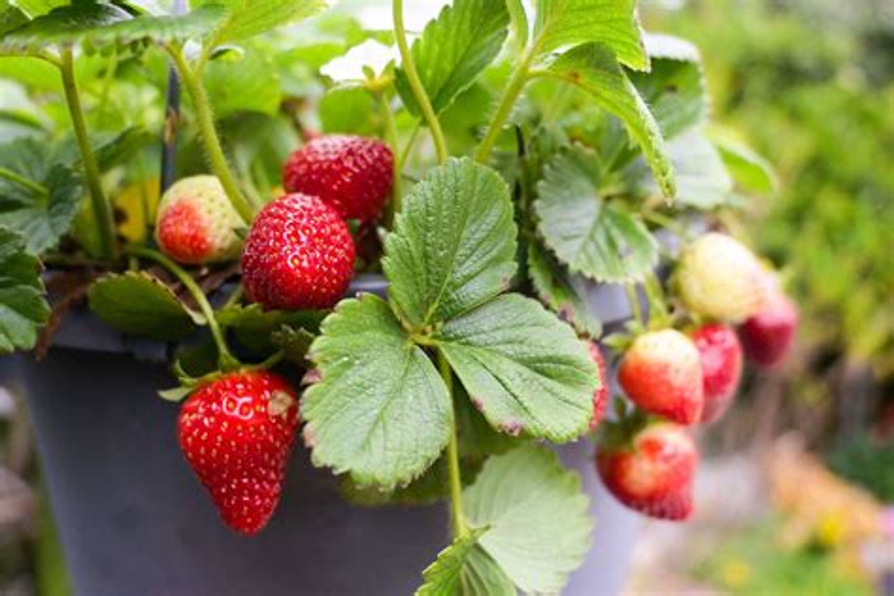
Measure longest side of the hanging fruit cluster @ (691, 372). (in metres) I'd guess 0.083 metres.
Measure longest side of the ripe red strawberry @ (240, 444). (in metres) I'd guess 0.040 metres.
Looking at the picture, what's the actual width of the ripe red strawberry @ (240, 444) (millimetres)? The ripe red strawberry @ (240, 444): about 28 millimetres.
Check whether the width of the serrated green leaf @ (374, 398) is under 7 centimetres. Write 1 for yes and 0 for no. 1
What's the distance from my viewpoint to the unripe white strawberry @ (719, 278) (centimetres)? The unripe white strawberry @ (719, 278) sits about 46.7 centimetres away.
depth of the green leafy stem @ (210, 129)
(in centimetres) 42.0 centimetres, roughly.
